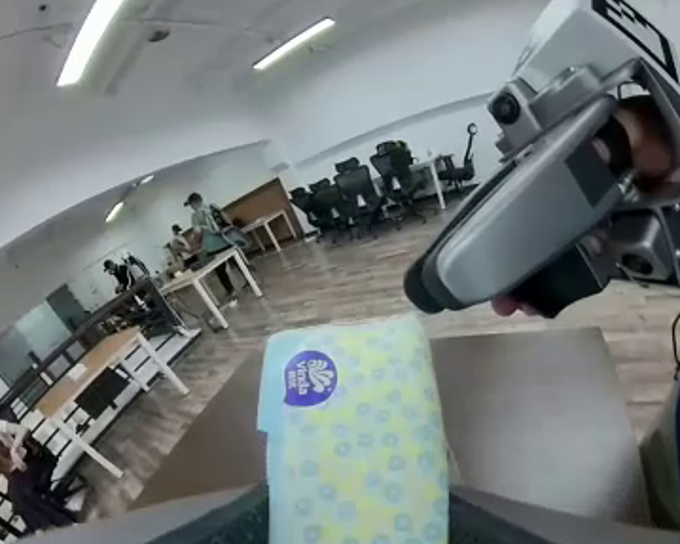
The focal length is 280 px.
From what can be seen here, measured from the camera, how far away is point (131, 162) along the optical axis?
3.144 m

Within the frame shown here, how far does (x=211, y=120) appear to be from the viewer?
431.9cm

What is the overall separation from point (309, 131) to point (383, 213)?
2.011 metres

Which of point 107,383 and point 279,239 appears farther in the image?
point 279,239

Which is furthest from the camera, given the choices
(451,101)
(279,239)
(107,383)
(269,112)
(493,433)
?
(279,239)

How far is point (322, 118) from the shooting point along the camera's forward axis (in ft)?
16.188

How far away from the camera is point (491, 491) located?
0.218 metres

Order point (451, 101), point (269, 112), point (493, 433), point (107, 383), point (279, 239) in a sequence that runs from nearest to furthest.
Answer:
point (493, 433)
point (107, 383)
point (451, 101)
point (269, 112)
point (279, 239)

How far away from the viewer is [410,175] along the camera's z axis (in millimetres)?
3790

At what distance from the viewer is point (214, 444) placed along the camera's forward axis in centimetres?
46.8

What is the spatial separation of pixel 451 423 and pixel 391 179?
3878 mm

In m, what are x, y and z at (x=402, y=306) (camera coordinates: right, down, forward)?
(0.477, 0.250, 2.148)

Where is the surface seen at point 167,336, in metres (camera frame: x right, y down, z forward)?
(-2.415, 0.791, 3.588)

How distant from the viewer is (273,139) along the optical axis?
538.7 cm

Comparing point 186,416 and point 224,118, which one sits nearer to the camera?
point 186,416

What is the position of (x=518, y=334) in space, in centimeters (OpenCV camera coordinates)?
(29.5, 9.1, 41.8)

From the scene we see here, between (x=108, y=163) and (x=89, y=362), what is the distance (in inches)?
93.31

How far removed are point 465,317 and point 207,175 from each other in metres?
6.120

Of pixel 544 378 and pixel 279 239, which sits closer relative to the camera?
pixel 544 378

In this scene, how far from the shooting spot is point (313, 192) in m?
4.344

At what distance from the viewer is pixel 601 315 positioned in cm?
126.1

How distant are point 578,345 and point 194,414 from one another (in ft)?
7.718

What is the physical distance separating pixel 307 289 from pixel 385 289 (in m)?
1.081
